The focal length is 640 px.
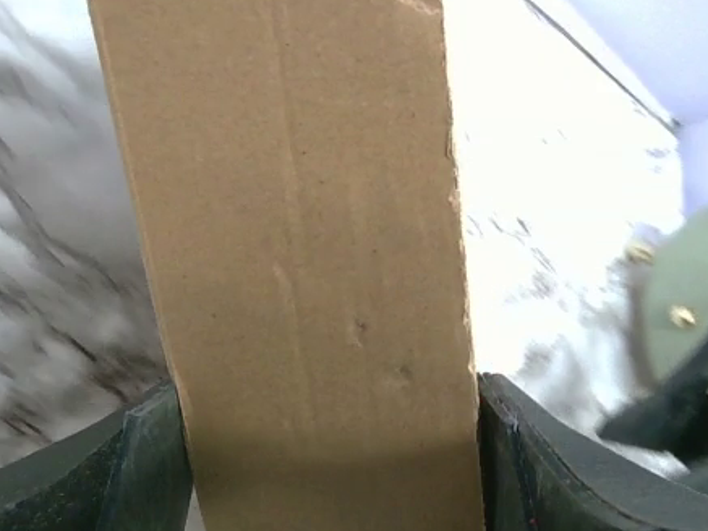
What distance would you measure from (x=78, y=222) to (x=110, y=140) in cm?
3.6

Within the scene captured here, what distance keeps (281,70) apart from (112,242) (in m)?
0.16

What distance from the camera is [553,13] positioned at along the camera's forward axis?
1.888 feet

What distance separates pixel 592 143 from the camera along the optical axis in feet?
2.00

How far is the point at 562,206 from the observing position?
0.55 metres

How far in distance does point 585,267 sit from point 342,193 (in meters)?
0.50

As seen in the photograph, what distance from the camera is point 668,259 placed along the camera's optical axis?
0.61 metres

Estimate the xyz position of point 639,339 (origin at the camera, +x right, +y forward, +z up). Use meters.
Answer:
(0.296, 0.647, -0.077)

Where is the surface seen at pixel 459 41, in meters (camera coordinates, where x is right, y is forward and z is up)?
(0.073, 0.450, 0.155)

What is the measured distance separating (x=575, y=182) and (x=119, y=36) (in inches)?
20.47

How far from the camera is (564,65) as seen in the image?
0.58m

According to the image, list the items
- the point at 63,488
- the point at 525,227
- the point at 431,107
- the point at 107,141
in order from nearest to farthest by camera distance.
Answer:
the point at 63,488, the point at 431,107, the point at 107,141, the point at 525,227

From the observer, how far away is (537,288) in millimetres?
494

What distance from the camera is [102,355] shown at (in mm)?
238

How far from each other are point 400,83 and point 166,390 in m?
0.07

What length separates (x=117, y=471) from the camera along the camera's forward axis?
9.3cm

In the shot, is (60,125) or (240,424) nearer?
(240,424)

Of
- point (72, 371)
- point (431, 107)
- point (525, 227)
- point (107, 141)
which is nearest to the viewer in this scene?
point (431, 107)

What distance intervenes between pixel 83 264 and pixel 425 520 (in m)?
0.17

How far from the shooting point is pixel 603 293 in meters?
0.59

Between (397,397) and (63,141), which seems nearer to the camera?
(397,397)

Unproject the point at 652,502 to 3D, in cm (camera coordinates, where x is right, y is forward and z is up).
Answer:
(3.5, 7.1, -2.8)

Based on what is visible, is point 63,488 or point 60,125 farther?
point 60,125
